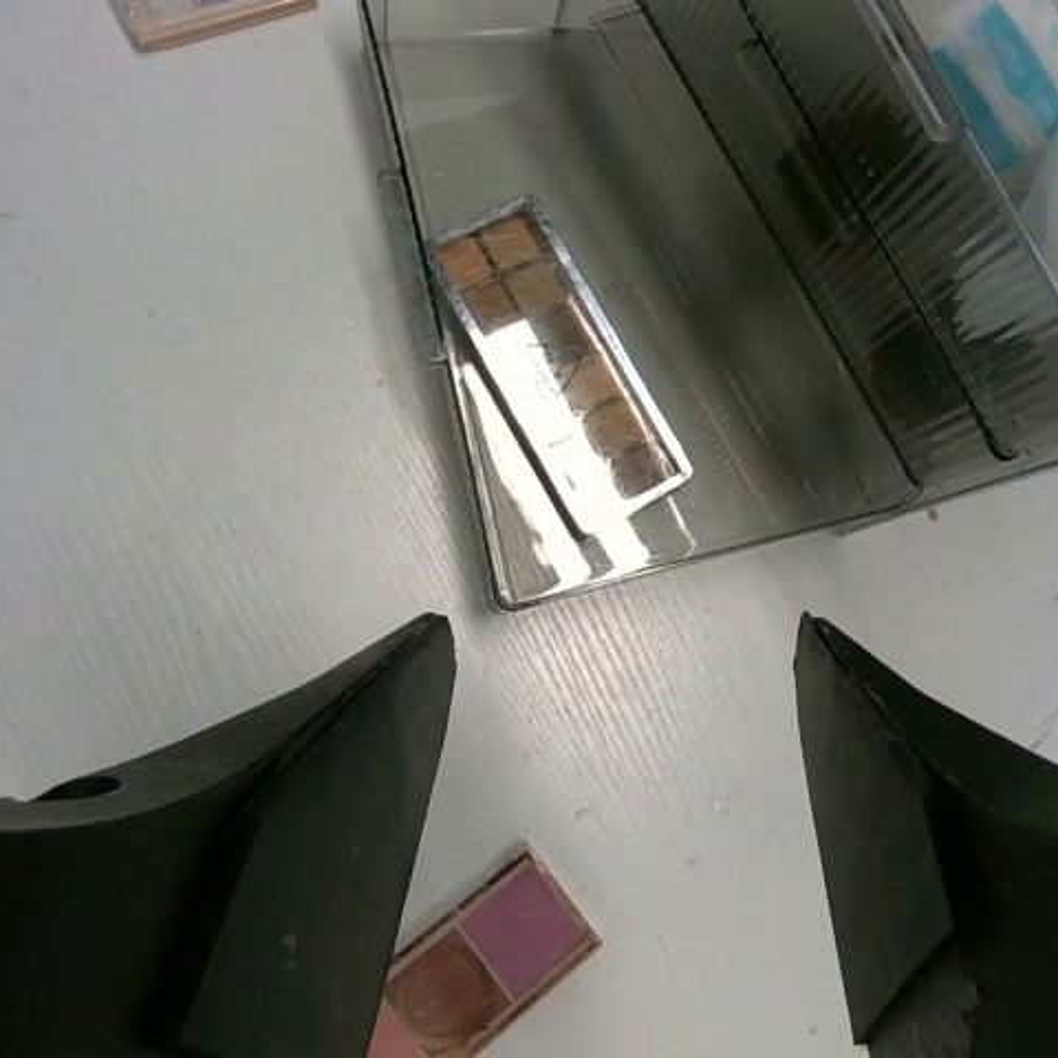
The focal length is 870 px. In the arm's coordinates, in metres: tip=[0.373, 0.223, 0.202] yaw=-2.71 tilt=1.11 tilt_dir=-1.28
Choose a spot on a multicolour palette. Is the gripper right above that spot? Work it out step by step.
Multicolour palette: pixel (514, 937)
Where the gripper would land: (505, 678)
Offset right in the image ~ 0.007 m
Offset up in the image ~ -0.092 m
Image right, in the arm's axes = (cos(yaw), sin(yaw)) = (cos(-2.71), sin(-2.71)) = (-0.908, -0.418)
Image up, in the arm's axes = (-sin(yaw), cos(yaw)) = (0.418, -0.908)
Move = offset right * image right + offset up * image up = 0.007 * (-0.908, -0.418) + (-0.092) * (0.418, -0.908) = (-0.045, 0.081) m
Target = tip + move = (0.373, 0.223) + (-0.045, 0.081) = (0.328, 0.304) m
Length of the move = sqrt((-0.045)**2 + 0.081**2) = 0.093 m
Lined up (within 0.02 m)? 0.093 >= 0.02, so no
